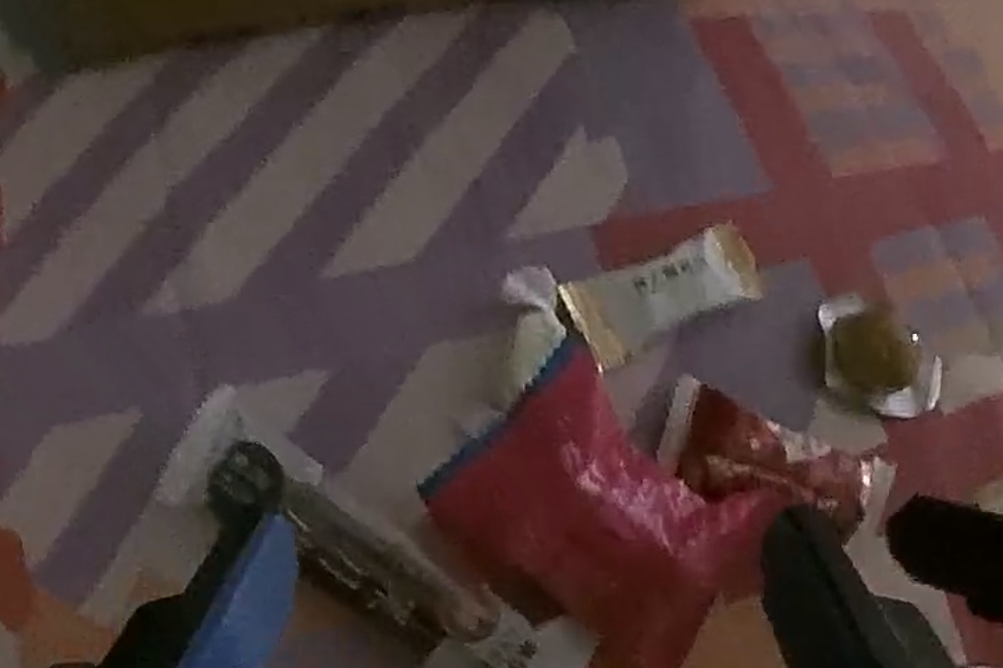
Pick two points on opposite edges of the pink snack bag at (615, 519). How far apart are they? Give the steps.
Actual span: about 6.4 cm
Endpoints: (495, 427), (715, 597)
Span in pixels = sqrt((715 - 495)^2 + (597 - 427)^2) = 278 px
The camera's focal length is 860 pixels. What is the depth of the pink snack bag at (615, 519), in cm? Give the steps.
Depth = focal length * actual span / span in pixels = 860 * 6.4 / 278 = 19.8 cm
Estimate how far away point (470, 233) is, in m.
0.237
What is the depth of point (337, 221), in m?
0.231
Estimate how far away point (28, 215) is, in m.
0.213
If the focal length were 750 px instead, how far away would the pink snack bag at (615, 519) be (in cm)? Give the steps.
Depth = focal length * actual span / span in pixels = 750 * 6.4 / 278 = 17.3 cm
